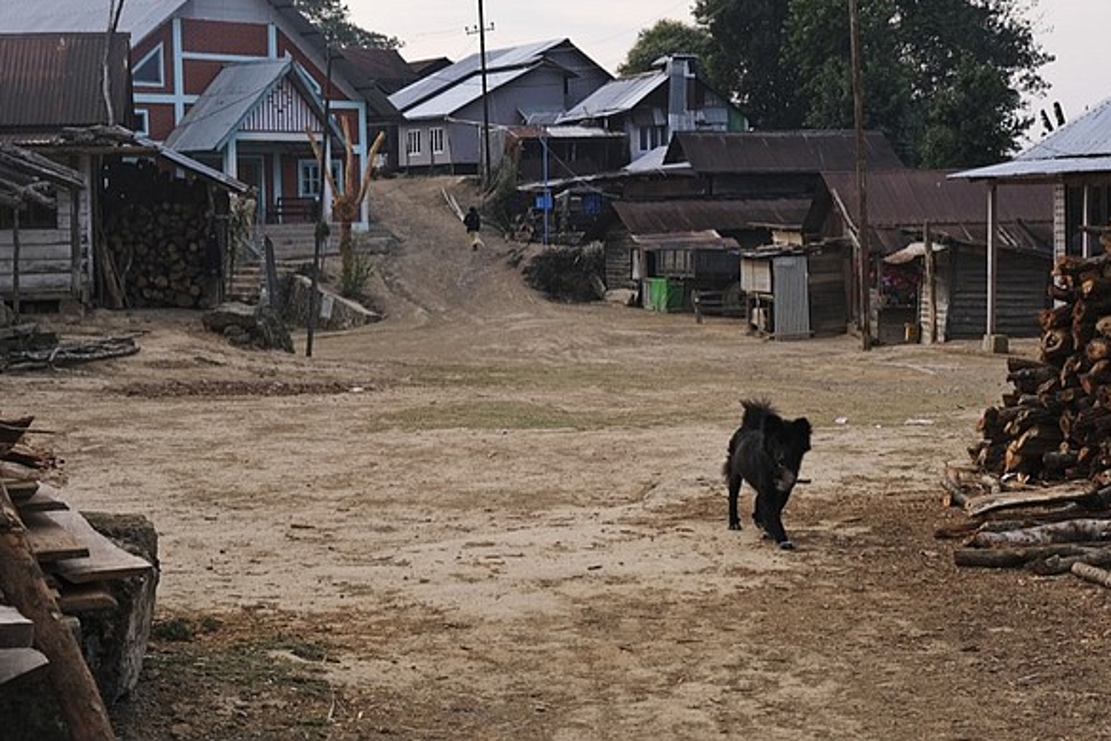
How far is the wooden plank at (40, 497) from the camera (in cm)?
752.1
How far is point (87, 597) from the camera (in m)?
6.96
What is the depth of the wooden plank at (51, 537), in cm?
710.5
